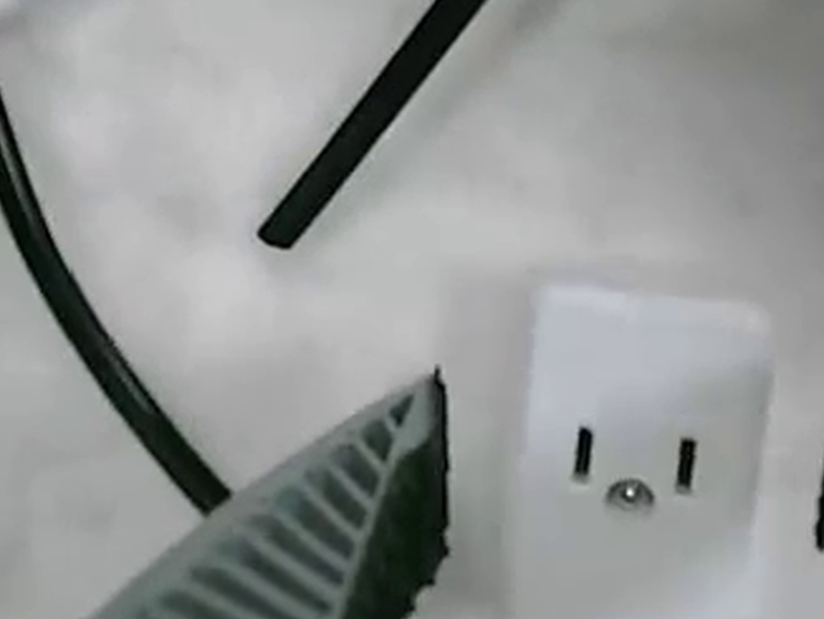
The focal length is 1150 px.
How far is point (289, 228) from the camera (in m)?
0.142
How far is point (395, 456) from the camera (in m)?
0.114
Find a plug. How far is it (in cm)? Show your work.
Location: (630, 516)
Opposite edges: (511, 497), (752, 525)
Size in the image = sqrt((752 - 511)^2 + (525 - 497)^2) = 243 px
Actual size: about 2.8 cm
Depth = focal length * actual size / size in the image = 1150 * 2.8 / 243 = 13.3 cm
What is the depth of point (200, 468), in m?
0.151
